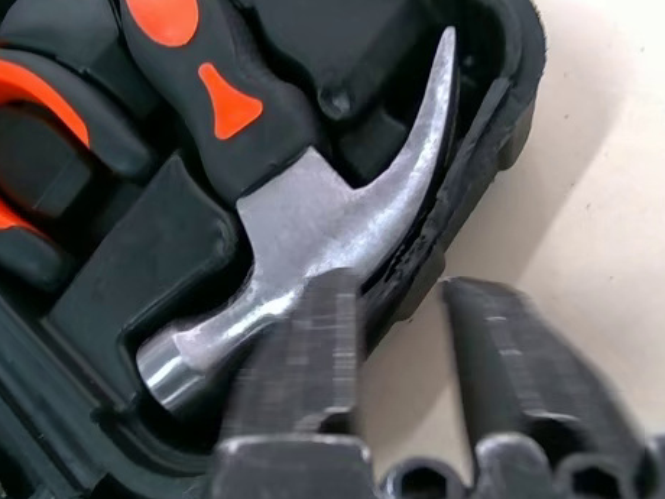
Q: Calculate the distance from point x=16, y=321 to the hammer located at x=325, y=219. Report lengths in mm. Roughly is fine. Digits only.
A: 72
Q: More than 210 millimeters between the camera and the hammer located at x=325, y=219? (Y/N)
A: N
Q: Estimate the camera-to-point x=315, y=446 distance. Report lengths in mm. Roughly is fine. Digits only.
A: 61
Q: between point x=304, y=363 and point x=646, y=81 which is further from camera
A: point x=646, y=81
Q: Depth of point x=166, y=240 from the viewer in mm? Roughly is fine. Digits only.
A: 128
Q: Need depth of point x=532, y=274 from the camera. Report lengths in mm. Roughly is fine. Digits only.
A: 131
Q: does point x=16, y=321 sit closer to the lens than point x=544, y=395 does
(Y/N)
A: N
